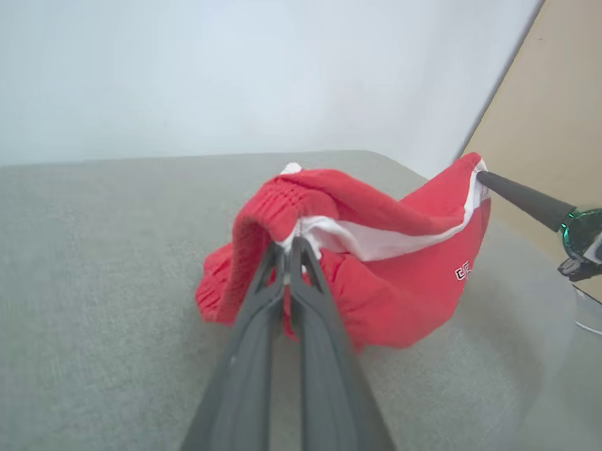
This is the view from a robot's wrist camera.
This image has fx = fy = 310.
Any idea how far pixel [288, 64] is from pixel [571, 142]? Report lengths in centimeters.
100.7 centimeters

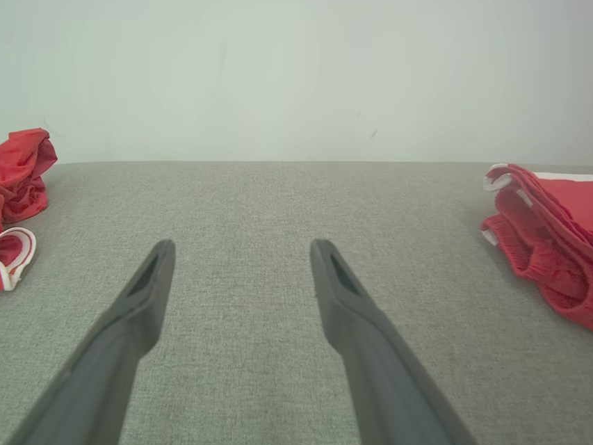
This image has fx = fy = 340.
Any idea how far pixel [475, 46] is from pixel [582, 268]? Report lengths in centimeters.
49.2 centimeters

